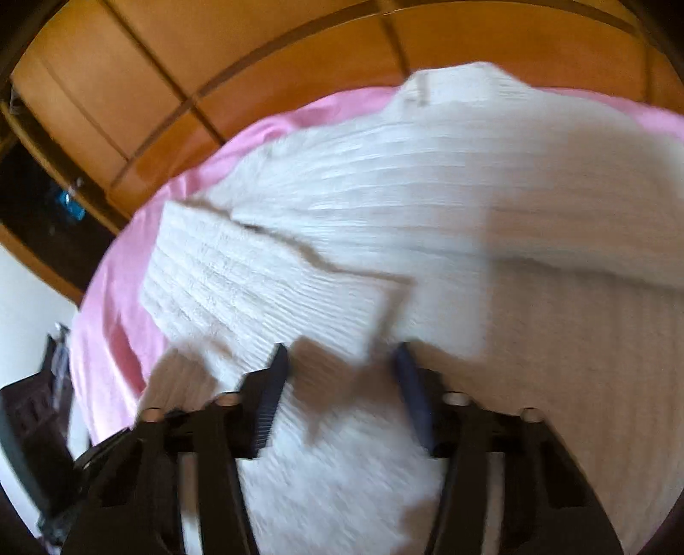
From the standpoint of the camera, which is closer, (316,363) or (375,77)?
(316,363)

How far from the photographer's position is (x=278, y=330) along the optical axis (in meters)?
0.143

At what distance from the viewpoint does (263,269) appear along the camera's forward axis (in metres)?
0.170

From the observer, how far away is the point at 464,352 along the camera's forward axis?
0.321 ft

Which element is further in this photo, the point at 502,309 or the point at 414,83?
the point at 414,83

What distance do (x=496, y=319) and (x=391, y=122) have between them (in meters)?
0.178

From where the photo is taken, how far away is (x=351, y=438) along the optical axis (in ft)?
0.329

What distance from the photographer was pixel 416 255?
0.129 meters

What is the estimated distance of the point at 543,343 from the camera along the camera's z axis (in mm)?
85

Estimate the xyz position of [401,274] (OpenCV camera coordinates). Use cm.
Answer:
(3.1, -0.4, 12.8)

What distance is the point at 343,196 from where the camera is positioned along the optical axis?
0.165m

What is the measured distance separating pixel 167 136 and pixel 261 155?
1.444ft

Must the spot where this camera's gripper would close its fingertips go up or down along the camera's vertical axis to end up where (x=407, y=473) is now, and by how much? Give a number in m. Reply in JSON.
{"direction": "down", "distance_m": 0.038}

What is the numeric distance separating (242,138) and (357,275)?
387mm

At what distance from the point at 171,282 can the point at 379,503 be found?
0.247m

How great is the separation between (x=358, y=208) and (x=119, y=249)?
27.73 inches

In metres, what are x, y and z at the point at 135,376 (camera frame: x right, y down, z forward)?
(-0.260, 0.119, 0.246)

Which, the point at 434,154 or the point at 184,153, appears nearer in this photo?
the point at 434,154

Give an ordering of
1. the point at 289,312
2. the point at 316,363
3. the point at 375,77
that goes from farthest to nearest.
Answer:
the point at 375,77 > the point at 289,312 > the point at 316,363

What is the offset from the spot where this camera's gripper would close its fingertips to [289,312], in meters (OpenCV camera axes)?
(-0.029, -0.020, 0.017)

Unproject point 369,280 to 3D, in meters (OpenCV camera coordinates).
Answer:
(0.015, -0.001, 0.132)

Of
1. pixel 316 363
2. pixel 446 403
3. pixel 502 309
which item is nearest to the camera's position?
pixel 446 403

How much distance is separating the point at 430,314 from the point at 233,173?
0.829 feet

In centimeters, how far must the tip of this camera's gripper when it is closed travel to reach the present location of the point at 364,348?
1.8

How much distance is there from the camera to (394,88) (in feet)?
0.913

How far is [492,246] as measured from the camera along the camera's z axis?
109 mm

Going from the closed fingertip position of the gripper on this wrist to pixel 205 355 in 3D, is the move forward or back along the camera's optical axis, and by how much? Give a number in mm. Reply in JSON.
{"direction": "forward", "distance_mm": 32}
